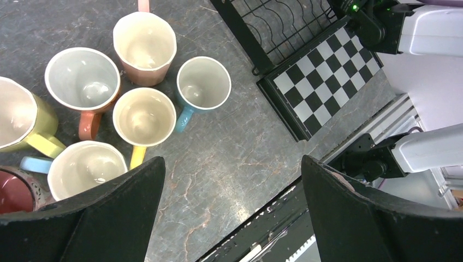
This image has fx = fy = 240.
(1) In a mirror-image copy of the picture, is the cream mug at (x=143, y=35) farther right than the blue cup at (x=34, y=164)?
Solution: No
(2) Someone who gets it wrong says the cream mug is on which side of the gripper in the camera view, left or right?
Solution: Right
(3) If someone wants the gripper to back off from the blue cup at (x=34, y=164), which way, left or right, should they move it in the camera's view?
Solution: Right
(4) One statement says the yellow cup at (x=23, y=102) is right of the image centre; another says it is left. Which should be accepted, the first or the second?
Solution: The second
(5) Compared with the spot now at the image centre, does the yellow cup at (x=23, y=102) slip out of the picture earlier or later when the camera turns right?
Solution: Earlier
